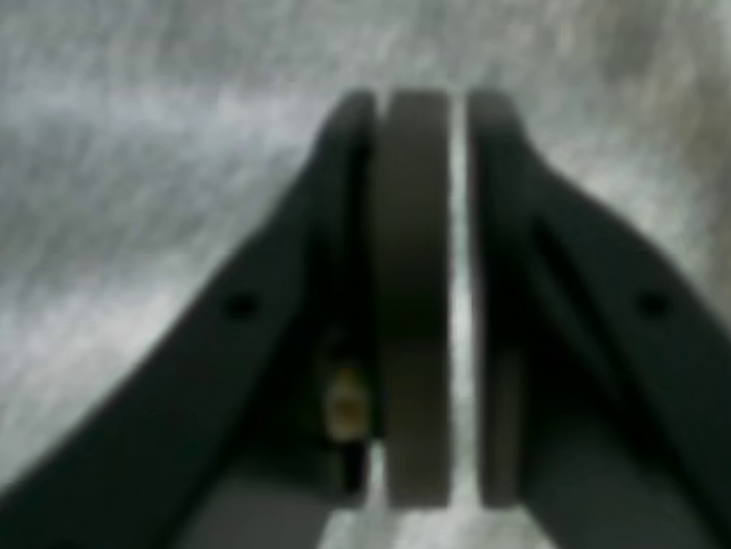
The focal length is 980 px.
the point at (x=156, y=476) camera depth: 68 mm
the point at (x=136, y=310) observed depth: 180 mm
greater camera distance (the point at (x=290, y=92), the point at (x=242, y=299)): the point at (x=290, y=92)
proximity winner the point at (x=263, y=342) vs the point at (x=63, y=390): the point at (x=263, y=342)
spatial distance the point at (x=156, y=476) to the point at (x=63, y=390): 123 mm
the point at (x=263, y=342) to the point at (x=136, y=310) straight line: 104 mm
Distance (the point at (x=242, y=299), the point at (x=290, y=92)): 88 mm
